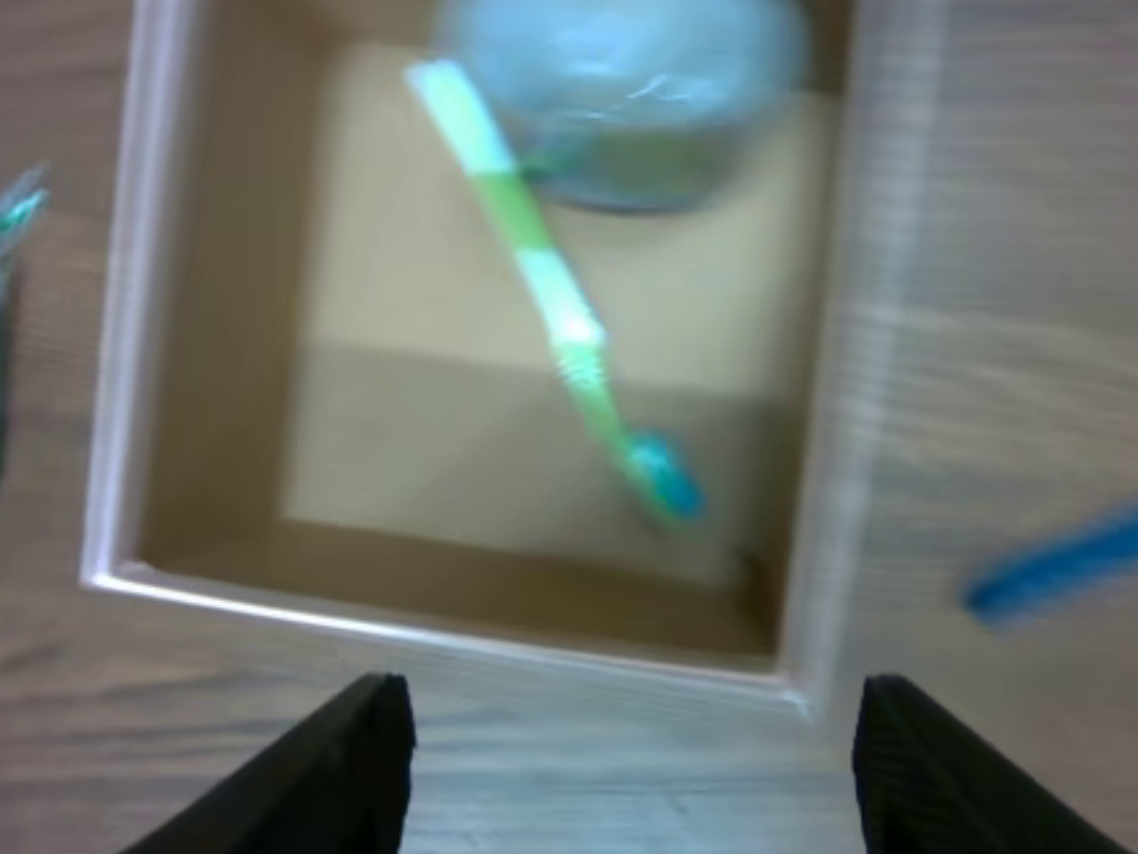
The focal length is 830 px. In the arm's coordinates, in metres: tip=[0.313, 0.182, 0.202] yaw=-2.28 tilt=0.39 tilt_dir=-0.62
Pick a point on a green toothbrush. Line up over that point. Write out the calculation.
Green toothbrush: at (644, 460)
Where the gripper would land: (641, 494)
Gap right in the picture ≈ 0.001 m
Gap up in the picture ≈ 0.013 m
Picture right, in the arm's axes = (cos(yaw), sin(yaw)) = (cos(-2.28), sin(-2.28)) = (-0.651, -0.759)
Picture up, in the arm's axes = (-sin(yaw), cos(yaw)) = (0.759, -0.651)
Move = gap right × picture right + gap up × picture up = 0.001 × (-0.651, -0.759) + 0.013 × (0.759, -0.651) = (0.009, -0.009) m
New position = tip + move = (0.313, 0.182) + (0.009, -0.009) = (0.322, 0.173) m
Length of the move = √(0.009² + (-0.009)²) = 0.013 m
Already lined up (within 0.02 m)? 0.013 < 0.02, so yes
